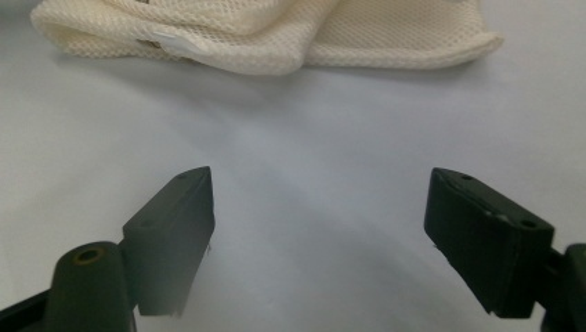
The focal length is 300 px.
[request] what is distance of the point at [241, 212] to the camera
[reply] The z-distance from the camera to the point at [241, 212] is 5.5 in.
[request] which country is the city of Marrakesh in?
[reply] Marrakesh is in Morocco.
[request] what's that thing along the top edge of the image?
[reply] It's a folded piece of cream-colored mesh fabric, possibly a mesh bag.
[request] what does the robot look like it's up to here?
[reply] It seems to be positioning its open gripper near a piece of fabric, perhaps to pick it up or fold it.
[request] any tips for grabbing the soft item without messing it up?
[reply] Pinch a raised fold gently and lift slowly so the mesh doesn't snag or stretch.
